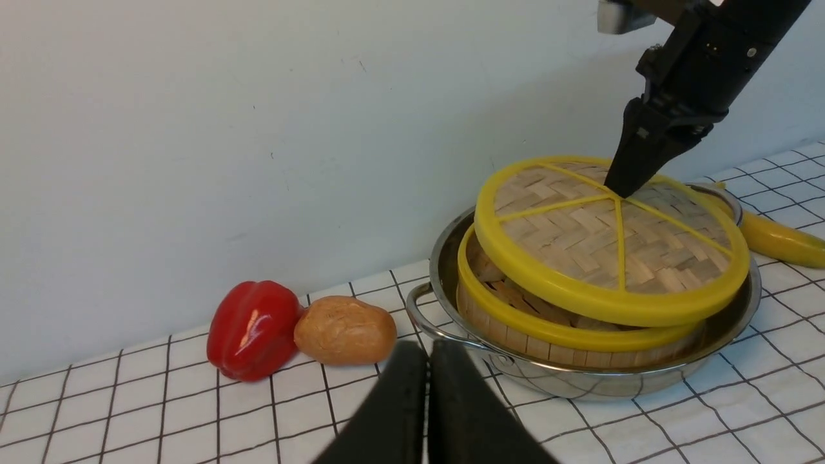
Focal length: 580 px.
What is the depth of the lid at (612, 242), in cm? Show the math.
Physical size ≈ 21.0 cm
Opposite edges: (476, 204), (743, 280)
Apparent size = sqrt((743 - 476)^2 + (280 - 204)^2) = 278 px
Depth = focal length * physical size / apparent size = 580 * 21.0 / 278 = 43.8 cm
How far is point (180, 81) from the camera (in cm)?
48.4
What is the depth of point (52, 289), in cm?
53.8
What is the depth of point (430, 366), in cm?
10.2
